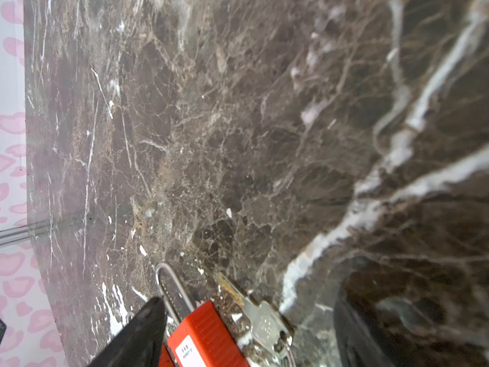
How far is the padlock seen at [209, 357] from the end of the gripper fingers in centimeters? 6 cm
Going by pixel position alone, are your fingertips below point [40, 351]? no
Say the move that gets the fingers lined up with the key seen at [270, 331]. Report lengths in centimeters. 1 cm right, 4 cm down
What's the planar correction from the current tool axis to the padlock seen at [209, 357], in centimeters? 2 cm left, 6 cm down
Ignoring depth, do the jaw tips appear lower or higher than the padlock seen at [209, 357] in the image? higher
